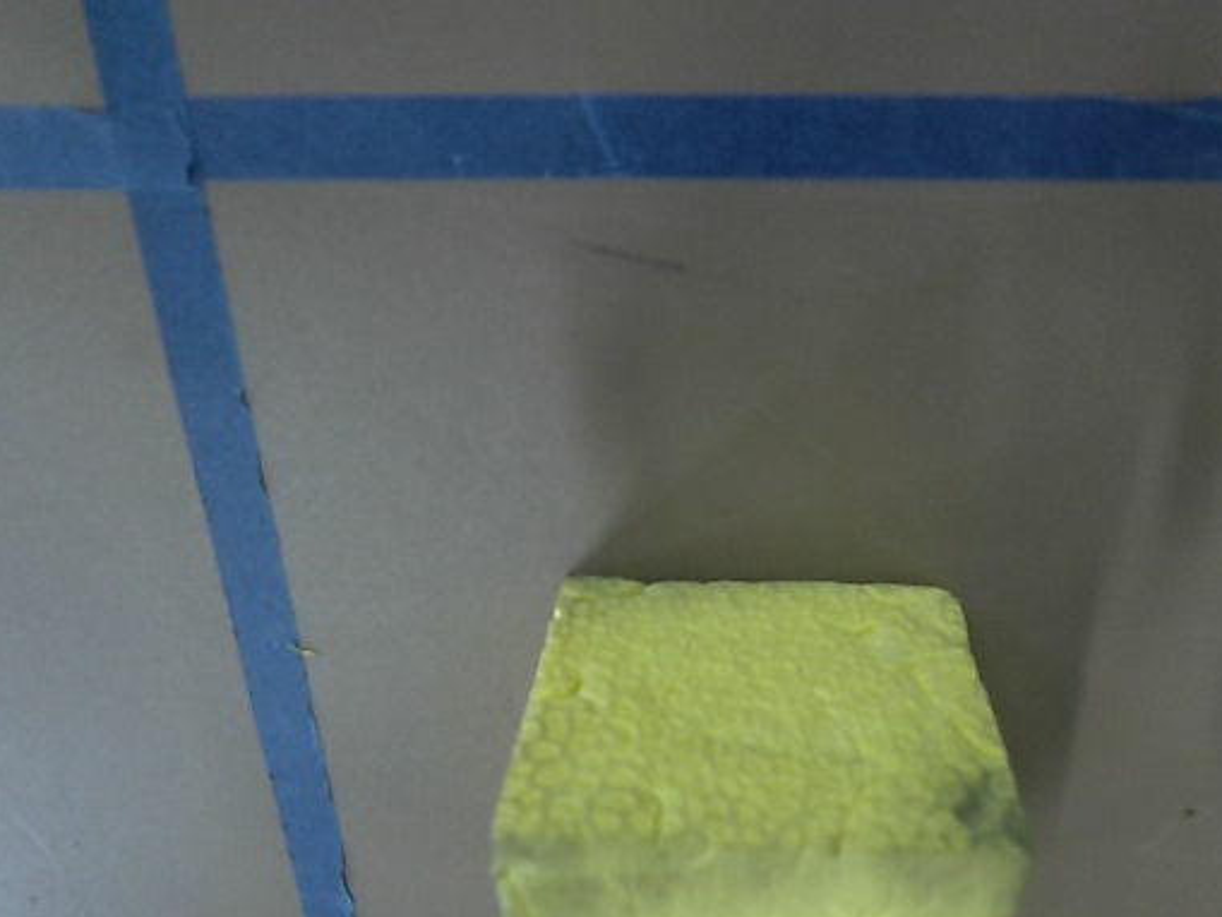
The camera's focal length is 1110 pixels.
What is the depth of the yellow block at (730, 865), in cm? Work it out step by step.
True size ≈ 5.8 cm
Opposite edges: (495, 865), (1026, 865)
Size in pixels = 1026 - 495 = 531 px
Depth = focal length × true size / size in pixels = 1110 × 5.8 / 531 = 12.1 cm
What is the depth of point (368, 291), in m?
0.148
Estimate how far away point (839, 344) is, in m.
0.152
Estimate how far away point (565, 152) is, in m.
0.140
